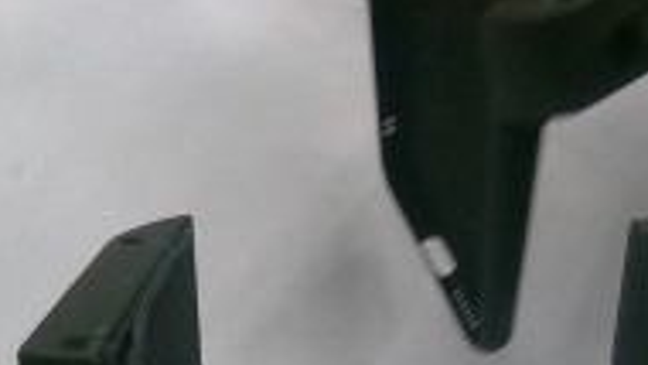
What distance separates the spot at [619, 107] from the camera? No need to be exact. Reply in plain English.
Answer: Around 34 cm.
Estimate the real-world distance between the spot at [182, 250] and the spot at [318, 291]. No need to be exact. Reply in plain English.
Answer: Roughly 15 cm.
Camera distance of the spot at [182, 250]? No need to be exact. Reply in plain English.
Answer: Estimated at 10 cm.
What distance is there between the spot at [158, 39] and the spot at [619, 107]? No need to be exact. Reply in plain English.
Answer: Around 21 cm, point to point.
